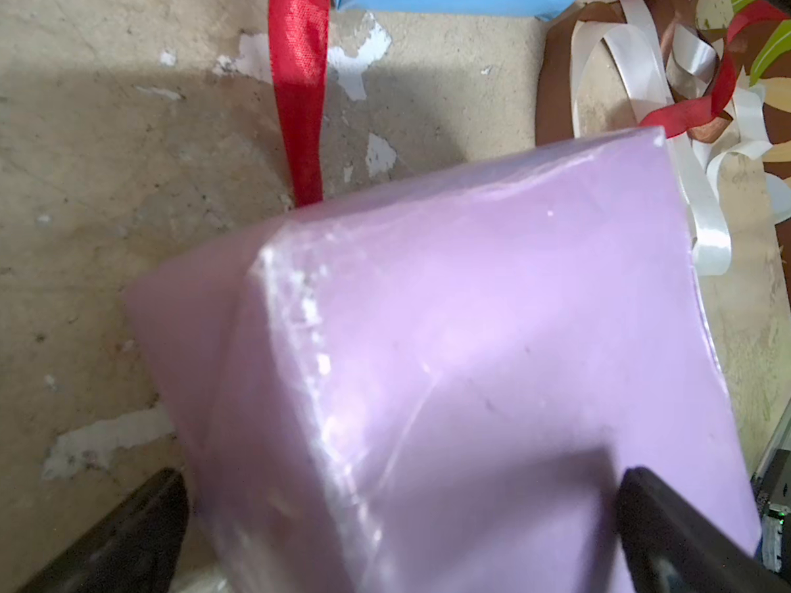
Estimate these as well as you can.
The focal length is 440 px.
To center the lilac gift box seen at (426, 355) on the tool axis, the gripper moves 0.1 inches right and 1.6 inches up.
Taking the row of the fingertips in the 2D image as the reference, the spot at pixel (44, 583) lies below it.
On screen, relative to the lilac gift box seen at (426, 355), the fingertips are lower.
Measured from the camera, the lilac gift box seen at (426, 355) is 2.8 inches away.
